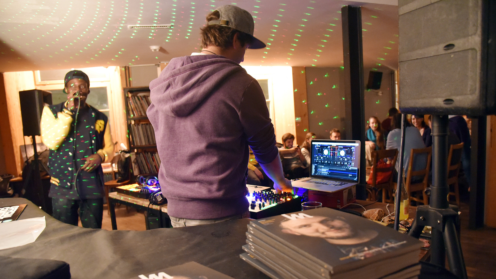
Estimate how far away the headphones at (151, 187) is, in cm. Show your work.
Edge pixels: (142, 176), (155, 205)
Real size ≈ 20.8 cm
Apparent size = sqrt((155 - 142)^2 + (205 - 176)^2) = 32 px
Focal length ≈ 310 px
Distance from the camera = focal length * real size / apparent size = 310 * 20.8 / 32 = 201.5 cm
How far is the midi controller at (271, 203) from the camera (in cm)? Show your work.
Edge pixels: (246, 197), (301, 204)
Real size ≈ 30.2 cm
Apparent size = sqrt((301 - 246)^2 + (204 - 197)^2) = 55 px
Distance from the camera = focal length * real size / apparent size = 310 * 30.2 / 55 = 170.2 cm
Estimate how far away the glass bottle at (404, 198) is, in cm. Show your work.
Edge pixels: (403, 176), (402, 220)
Real size ≈ 20.8 cm
Apparent size = sqrt((403 - 402)^2 + (220 - 176)^2) = 44 px
Distance from the camera = focal length * real size / apparent size = 310 * 20.8 / 44 = 146.5 cm
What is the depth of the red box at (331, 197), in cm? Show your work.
Edge pixels: (308, 200), (355, 195)
Real size ≈ 27.0 cm
Apparent size = sqrt((355 - 308)^2 + (200 - 195)^2) = 47 px
Distance from the camera = focal length * real size / apparent size = 310 * 27.0 / 47 = 178.1 cm
